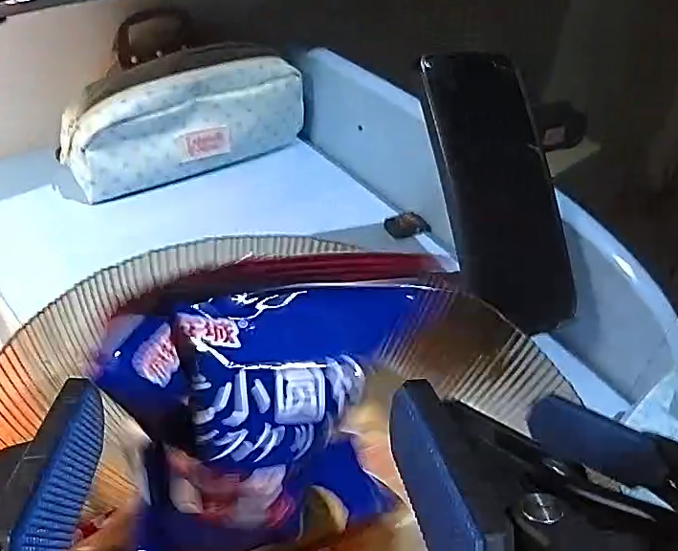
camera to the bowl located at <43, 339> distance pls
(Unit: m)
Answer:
0.223 m
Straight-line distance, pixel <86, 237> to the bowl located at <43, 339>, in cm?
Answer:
16.0 cm
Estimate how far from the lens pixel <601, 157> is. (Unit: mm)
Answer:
1007 mm
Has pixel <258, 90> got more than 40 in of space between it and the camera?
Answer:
No
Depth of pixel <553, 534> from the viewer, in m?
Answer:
0.073 m
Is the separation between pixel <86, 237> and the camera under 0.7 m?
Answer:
Yes
